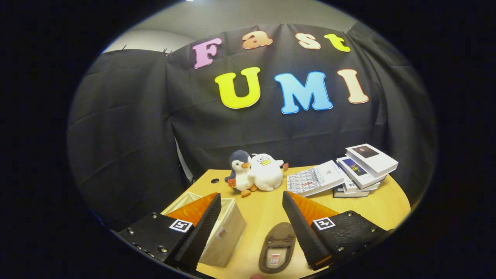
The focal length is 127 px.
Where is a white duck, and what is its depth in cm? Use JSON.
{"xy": [266, 172], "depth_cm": 55.5}
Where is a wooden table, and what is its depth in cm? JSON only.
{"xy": [267, 209], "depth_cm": 45.0}
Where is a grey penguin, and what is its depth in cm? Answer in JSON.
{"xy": [239, 170], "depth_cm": 56.2}
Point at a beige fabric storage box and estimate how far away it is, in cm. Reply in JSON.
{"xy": [225, 232], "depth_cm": 24.6}
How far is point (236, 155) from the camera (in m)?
0.554
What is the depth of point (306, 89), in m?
0.697
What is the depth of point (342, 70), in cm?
56.9
